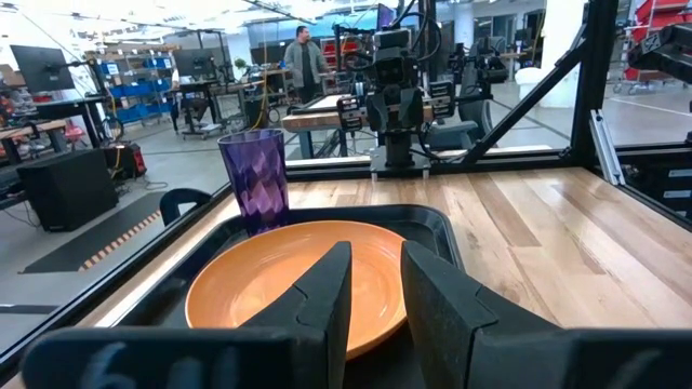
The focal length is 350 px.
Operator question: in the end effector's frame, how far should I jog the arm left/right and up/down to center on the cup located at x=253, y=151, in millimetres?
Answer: Aligning the claw with the cup located at x=253, y=151 in the end effector's frame takes 140 millimetres to the left and 47 millimetres down.
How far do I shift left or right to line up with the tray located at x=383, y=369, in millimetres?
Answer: Roughly 18 millimetres to the right for the tray located at x=383, y=369.
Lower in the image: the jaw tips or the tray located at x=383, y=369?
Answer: In the image, the tray located at x=383, y=369 appears lower than the jaw tips.
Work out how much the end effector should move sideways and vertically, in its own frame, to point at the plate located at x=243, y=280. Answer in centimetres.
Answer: Aligning the claw with the plate located at x=243, y=280 in the gripper's own frame takes 13.8 centimetres to the left and 18.3 centimetres down.
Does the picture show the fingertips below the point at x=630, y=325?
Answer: No.
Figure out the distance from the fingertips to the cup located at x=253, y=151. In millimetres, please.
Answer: Looks like 396 millimetres.
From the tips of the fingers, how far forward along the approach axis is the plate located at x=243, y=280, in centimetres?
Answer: About 26.6 centimetres along the axis.
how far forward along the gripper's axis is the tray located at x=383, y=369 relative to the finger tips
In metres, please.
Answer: Estimated 0.126 metres.
